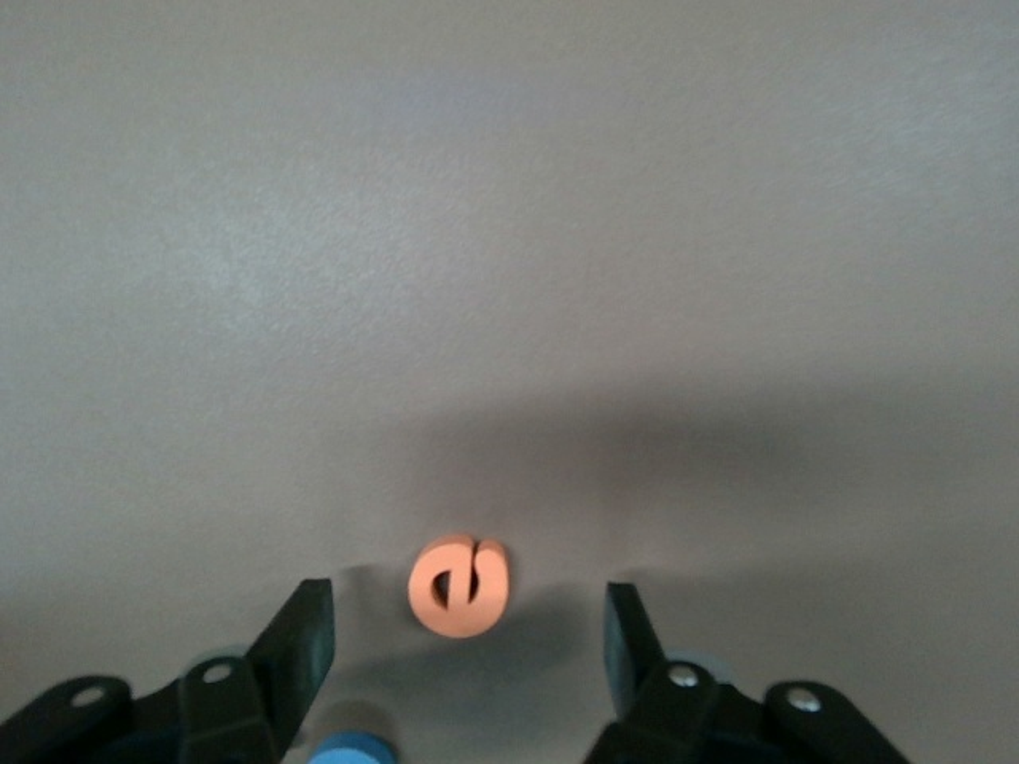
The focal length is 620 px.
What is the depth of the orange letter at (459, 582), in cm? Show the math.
Real size ≈ 2.7 cm
Edge pixels: (459, 535), (459, 637)
Apparent size = 637 − 535 = 102 px
Distance = focal length × real size ÷ apparent size = 620 × 2.7 ÷ 102 = 16.4 cm
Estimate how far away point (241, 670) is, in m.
0.113
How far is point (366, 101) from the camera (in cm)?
15.9
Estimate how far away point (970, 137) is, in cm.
15.8
